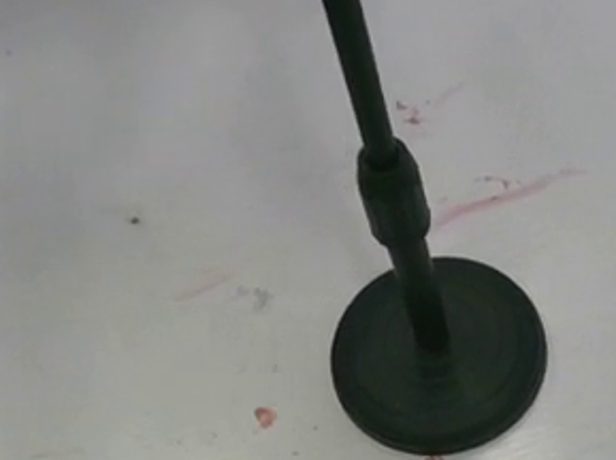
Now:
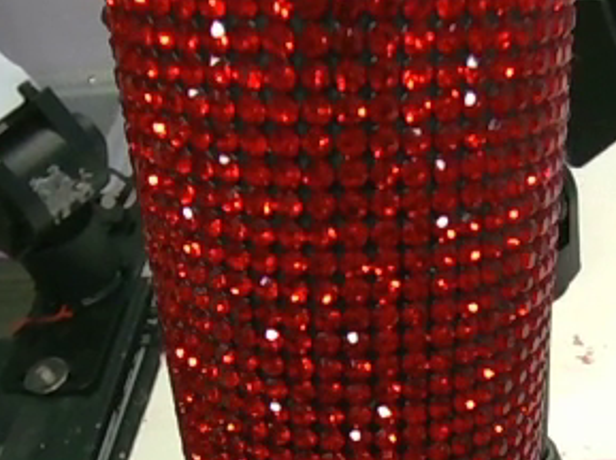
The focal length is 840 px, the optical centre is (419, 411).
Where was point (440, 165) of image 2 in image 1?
moved
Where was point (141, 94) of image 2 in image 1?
moved
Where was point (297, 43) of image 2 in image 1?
moved
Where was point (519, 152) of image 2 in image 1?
moved
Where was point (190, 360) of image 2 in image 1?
moved
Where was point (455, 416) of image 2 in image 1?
moved
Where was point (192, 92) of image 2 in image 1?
moved
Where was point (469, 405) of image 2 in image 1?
moved
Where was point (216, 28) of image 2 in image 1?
moved
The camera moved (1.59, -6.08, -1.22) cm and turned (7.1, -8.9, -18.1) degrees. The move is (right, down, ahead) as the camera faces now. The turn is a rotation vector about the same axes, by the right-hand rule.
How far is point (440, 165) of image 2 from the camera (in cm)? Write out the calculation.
In image 1: it moved, so can't triangulate
Depth ≈ 6.6 cm
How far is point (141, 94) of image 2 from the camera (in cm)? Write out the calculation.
In image 1: it moved, so can't triangulate
Depth ≈ 6.7 cm
